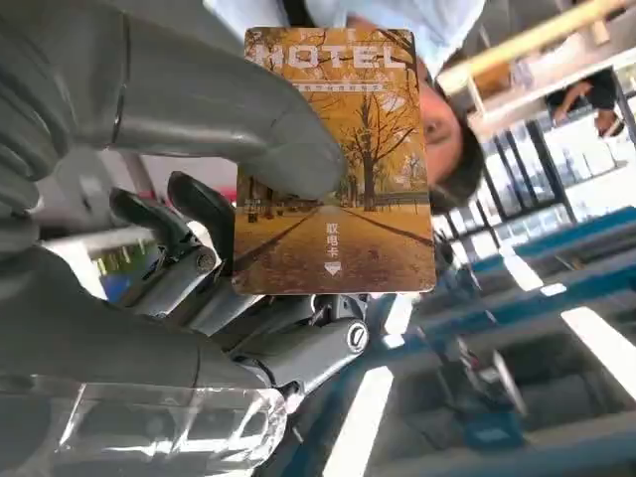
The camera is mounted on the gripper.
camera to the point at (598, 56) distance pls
Approximately 2.541 m.
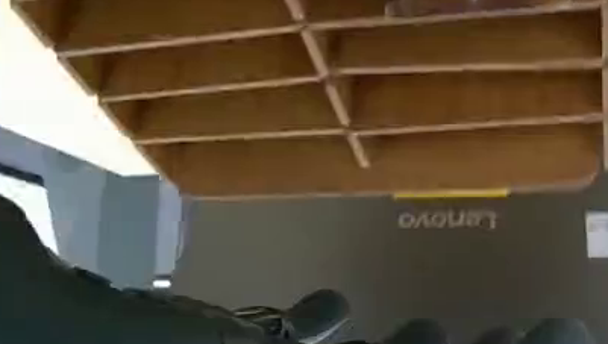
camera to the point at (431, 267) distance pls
Approximately 0.388 m.
